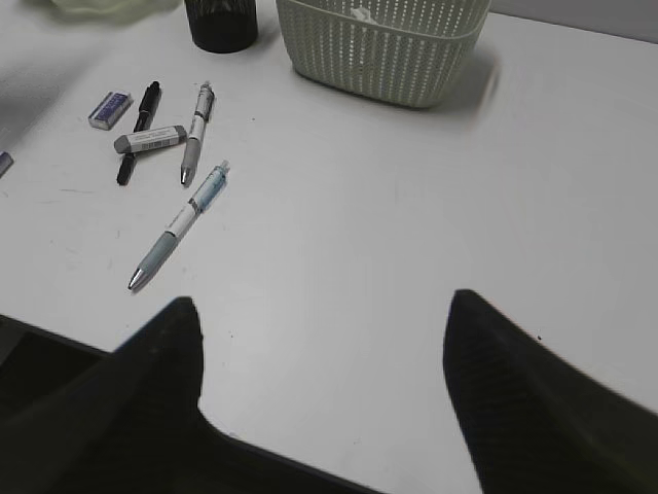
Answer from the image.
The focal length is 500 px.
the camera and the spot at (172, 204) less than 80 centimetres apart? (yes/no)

Yes.

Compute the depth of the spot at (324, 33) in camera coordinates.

48.2 centimetres.

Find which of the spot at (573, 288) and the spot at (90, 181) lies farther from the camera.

The spot at (90, 181).

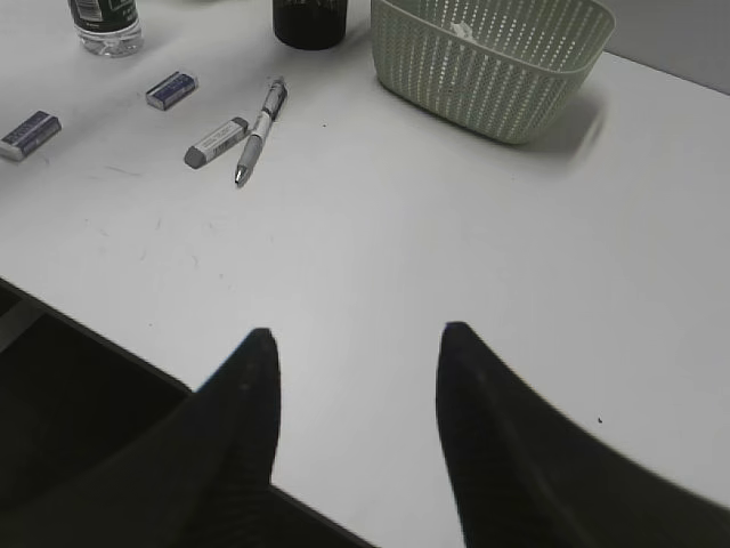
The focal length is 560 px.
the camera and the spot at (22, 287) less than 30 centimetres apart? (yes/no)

No.

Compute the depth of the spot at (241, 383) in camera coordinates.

9.3 centimetres.

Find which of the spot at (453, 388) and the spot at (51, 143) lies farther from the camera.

The spot at (51, 143).

